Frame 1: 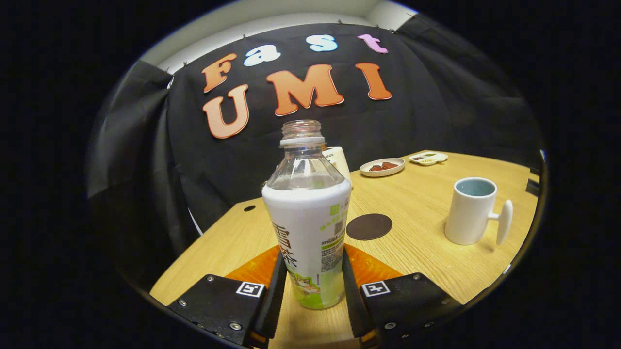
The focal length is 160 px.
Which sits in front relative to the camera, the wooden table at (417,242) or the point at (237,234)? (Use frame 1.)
the wooden table at (417,242)
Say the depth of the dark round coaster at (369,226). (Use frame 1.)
about 26.3 centimeters
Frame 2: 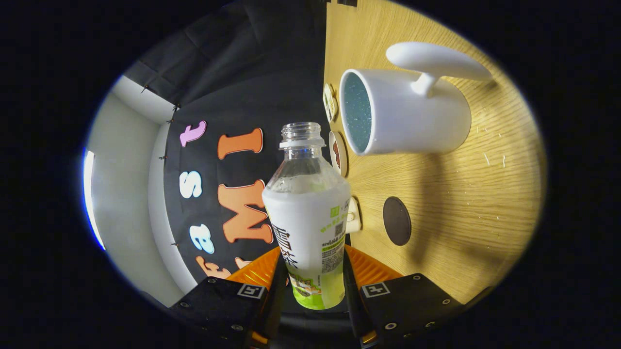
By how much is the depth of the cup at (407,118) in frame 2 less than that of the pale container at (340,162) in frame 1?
39.3 centimeters
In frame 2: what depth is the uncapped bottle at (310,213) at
about 8.2 centimeters
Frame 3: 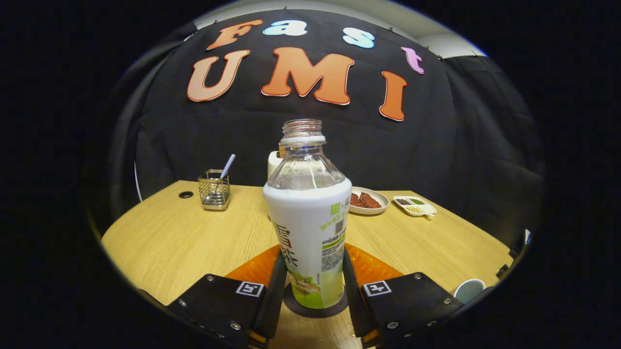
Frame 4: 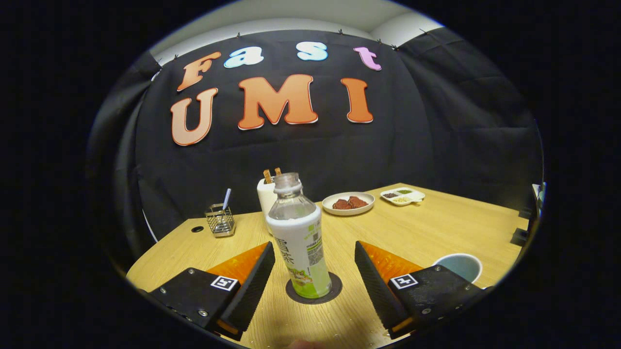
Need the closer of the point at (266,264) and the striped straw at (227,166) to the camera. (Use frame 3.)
the point at (266,264)
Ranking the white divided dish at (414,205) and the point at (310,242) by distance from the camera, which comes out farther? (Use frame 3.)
the white divided dish at (414,205)
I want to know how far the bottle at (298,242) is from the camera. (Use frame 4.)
about 13.0 centimeters
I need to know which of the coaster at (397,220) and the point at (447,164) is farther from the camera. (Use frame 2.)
the coaster at (397,220)
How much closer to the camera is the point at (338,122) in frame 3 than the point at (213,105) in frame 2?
29.6 centimeters
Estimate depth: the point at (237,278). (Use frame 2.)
about 7.7 centimeters
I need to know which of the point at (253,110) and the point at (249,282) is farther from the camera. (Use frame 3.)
the point at (253,110)
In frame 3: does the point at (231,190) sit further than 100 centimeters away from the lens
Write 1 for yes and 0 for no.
0
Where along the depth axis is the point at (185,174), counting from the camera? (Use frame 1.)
about 70.8 centimeters
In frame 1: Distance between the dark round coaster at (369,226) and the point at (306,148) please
about 23.0 centimeters
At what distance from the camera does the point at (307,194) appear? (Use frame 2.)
about 8.2 centimeters
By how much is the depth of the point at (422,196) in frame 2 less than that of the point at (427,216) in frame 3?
23.0 centimeters
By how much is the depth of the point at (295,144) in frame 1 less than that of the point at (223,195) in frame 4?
49.4 centimeters
